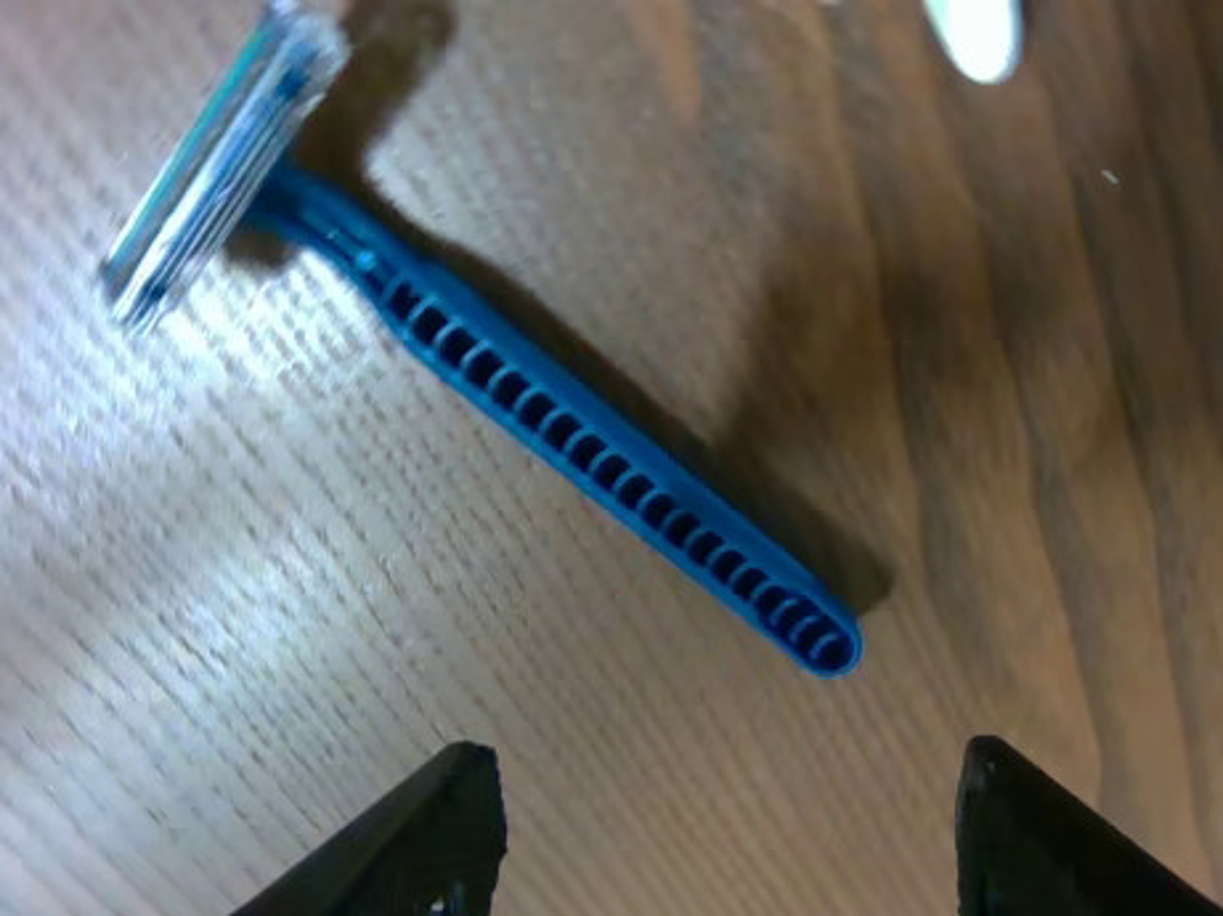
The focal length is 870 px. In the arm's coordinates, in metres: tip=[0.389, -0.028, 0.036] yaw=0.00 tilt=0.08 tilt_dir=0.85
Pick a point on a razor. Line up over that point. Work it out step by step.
Razor: pixel (232, 184)
Spot straight below the gripper: (687, 573)
Error right in the picture ≈ -0.053 m
Error up in the picture ≈ 0.061 m
Picture right, in the arm's axes = (cos(yaw), sin(yaw)) = (cos(0.00), sin(0.00)) = (1.000, 0.000)
Picture up, in the arm's axes = (-sin(yaw), cos(yaw)) = (0.000, 1.000)
Move = error right * picture right + error up * picture up = -0.053 * (1.000, 0.000) + 0.061 * (0.000, 1.000) = (-0.053, 0.061) m
New position = tip + move = (0.389, -0.028) + (-0.053, 0.061) = (0.336, 0.033) m
Distance to move = sqrt((-0.053)^2 + 0.061^2) = 0.081 m
Already lined up (within 0.02 m)? 0.081 >= 0.02, so no
